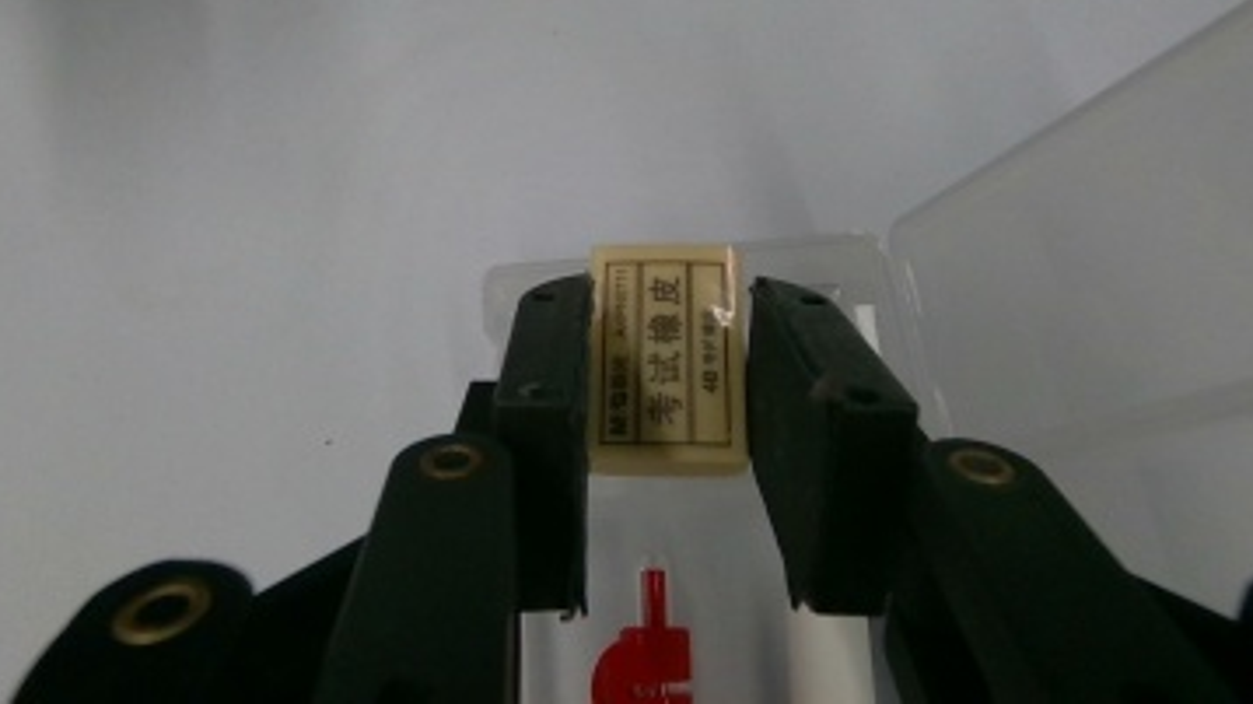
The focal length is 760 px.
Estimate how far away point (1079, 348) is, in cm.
14.7
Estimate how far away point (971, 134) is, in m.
0.166
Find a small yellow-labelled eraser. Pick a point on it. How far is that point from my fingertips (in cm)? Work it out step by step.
Where the fingertips would meet: pixel (654, 328), depth ≈ 11.2 cm
Small yellow-labelled eraser: pixel (663, 323), depth ≈ 10.6 cm
Ahead = object depth - fingertip depth = 10.6 - 11.2 = -0.6 cm
Right of the fingertips ≈ 0.1 cm
Down from the fingertips ≈ -0.1 cm
Straight-line distance = √(ahead² + right² + down²) = √((-0.6)² + 0.1² + (-0.1)²) = 0.6 cm
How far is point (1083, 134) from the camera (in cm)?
16.5
